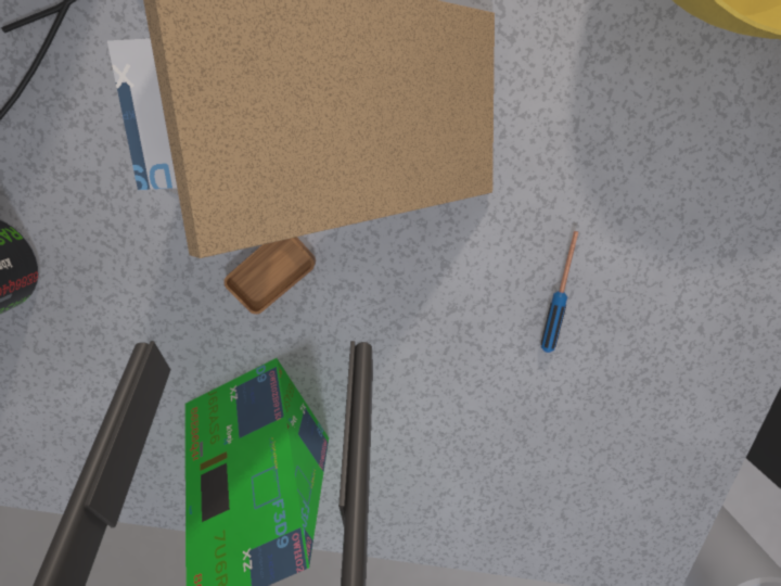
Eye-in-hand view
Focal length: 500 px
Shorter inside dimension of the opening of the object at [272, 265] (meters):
0.034 metres
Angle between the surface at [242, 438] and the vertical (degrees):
33 degrees
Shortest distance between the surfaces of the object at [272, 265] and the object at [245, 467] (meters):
0.043 metres
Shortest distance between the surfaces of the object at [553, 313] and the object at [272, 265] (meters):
0.187 metres
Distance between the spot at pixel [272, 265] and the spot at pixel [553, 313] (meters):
0.222 metres
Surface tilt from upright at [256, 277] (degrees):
90 degrees
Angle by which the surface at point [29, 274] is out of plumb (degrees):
0 degrees
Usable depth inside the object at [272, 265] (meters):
0.008 metres
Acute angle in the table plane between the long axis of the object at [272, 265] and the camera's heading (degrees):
55 degrees
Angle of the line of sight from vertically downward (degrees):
18 degrees
